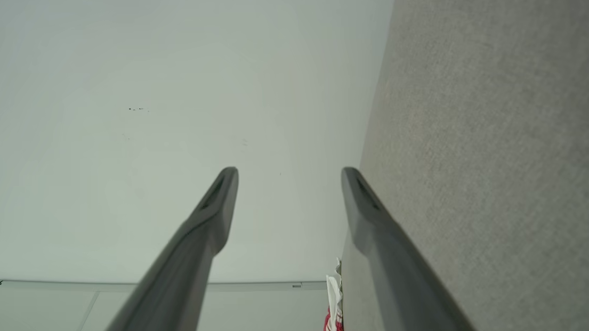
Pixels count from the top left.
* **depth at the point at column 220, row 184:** 9.6 centimetres
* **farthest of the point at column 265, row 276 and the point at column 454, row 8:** the point at column 265, row 276
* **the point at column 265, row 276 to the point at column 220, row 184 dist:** 104.1 centimetres
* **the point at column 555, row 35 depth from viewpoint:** 12.0 centimetres
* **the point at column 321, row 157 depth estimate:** 68.9 centimetres
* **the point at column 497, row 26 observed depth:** 15.3 centimetres
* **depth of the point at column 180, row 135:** 65.5 centimetres
